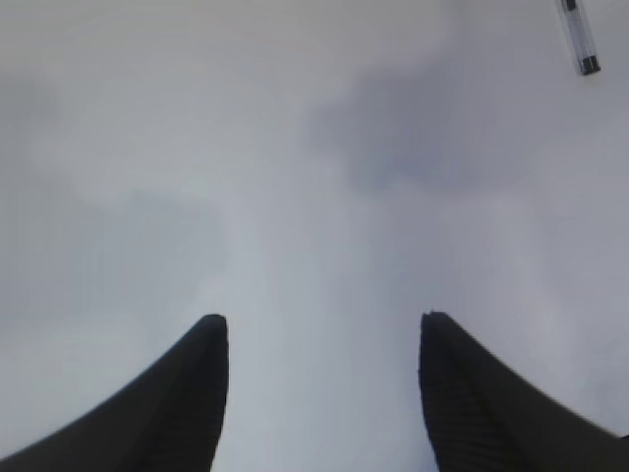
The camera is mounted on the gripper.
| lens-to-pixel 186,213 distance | 10.6in. |
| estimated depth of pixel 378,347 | 10.6in. |
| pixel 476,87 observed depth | 10.7in. |
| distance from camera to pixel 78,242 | 10.6in. |
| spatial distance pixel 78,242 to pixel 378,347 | 7.0in. |
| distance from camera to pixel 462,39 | 10.7in. |
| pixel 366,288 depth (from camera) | 10.6in. |
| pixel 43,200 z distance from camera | 10.7in. |
